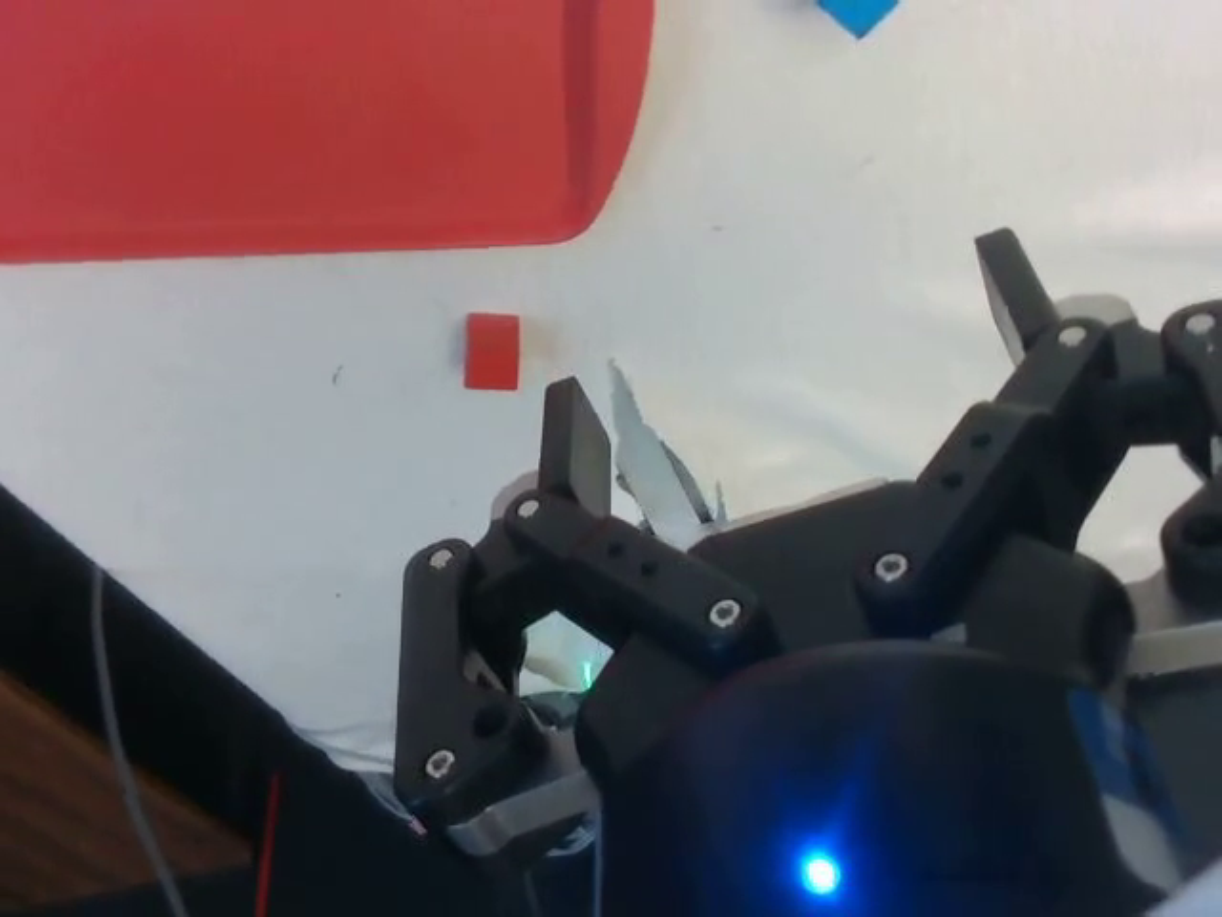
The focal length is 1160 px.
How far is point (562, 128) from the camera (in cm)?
53.9
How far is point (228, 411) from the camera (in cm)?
66.8
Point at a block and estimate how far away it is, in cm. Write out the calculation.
Pixel: (493, 335)
Edge pixels: (492, 314), (492, 390)
Apparent span = 390 - 314 = 76 px
Physical span ≈ 4.1 cm
Depth = focal length × physical span / apparent span = 1160 × 4.1 / 76 = 62.6 cm
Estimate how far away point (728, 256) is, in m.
0.605
